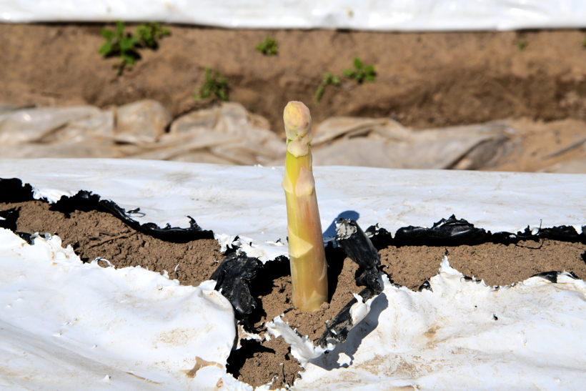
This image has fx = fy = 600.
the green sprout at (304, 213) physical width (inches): 0.9
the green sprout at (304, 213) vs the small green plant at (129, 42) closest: green sprout
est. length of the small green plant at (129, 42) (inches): 4.7
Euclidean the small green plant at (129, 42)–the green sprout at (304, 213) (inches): 26.9
